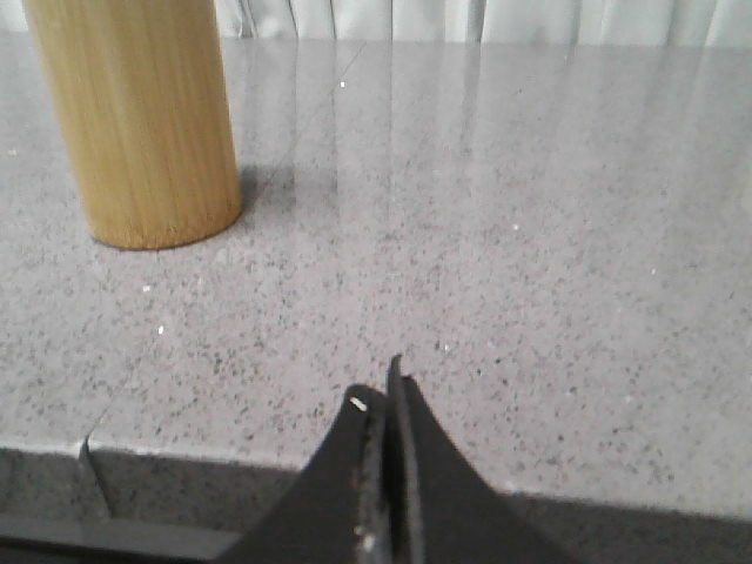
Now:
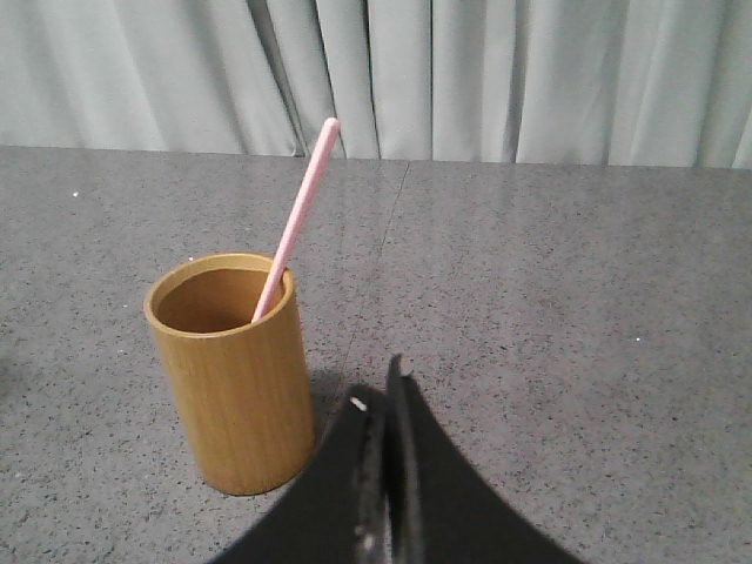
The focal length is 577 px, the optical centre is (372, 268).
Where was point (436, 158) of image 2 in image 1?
[396, 37]
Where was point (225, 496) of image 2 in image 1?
[120, 251]
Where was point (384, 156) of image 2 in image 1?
[340, 36]
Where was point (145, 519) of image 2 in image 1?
[13, 270]
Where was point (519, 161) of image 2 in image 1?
[485, 41]
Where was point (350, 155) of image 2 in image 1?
[302, 34]
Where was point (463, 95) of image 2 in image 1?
out of view
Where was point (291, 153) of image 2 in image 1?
[238, 33]
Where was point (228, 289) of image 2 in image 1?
out of view
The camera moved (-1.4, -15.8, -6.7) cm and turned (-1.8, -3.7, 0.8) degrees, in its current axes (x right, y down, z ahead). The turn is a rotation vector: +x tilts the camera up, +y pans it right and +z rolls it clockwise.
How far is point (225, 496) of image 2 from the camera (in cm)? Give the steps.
Match in image 1: (120, 251)
Lens distortion: small
Without the rotation = (120, 251) rotated by (1.8, 3.7, -0.8) degrees = (163, 237)
Shift in y = 237 − 496 = -259 px
Pixels from centre = 237 − 268 = -31 px
Depth = (focal length × move down − pixels from centre × move ahead) ÷ shift = (577 × (-15.8) − (-31) × (-6.7)) ÷ (-259) = (-9116.6 − 207.7) ÷ (-259) = -9324.3 ÷ (-259) = 36.0 cm
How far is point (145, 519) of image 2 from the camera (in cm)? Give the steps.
Match in image 1: (13, 270)
Lens distortion: small
Without the rotation = (13, 270) rotated by (1.8, 3.7, -0.8) degrees = (63, 257)
Shift in y = 257 − 519 = -262 px
Pixels from centre = 257 − 268 = -11 px
Depth = (focal length × move down − pixels from centre × move ahead) ÷ shift = (577 × (-15.8) − (-11) × (-6.7)) ÷ (-262) = (-9116.6 − 73.7) ÷ (-262) = -9190.3 ÷ (-262) = 35.1 cm
